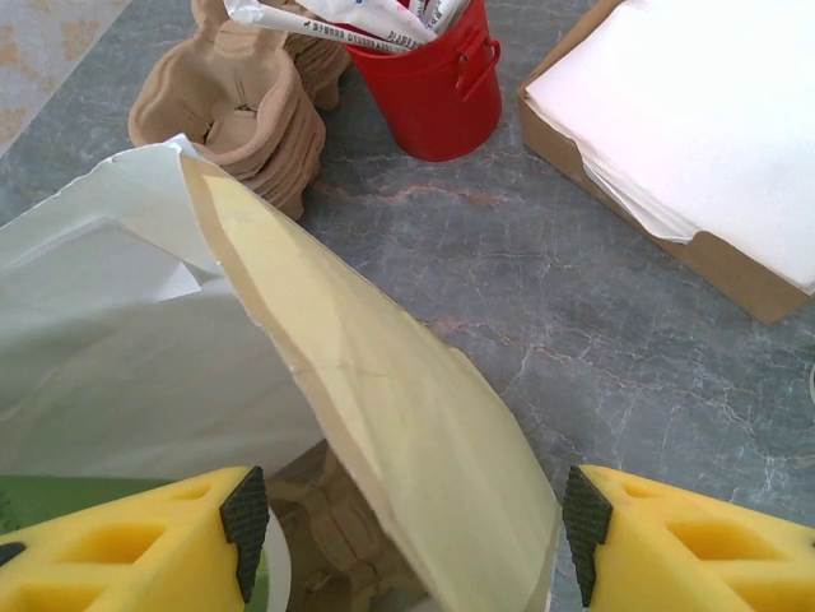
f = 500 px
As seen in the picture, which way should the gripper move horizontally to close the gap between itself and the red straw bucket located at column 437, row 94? right
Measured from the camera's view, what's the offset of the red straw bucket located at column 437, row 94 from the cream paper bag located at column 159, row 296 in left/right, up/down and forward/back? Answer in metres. right 0.093 metres, up 0.131 metres, forward 0.167 metres
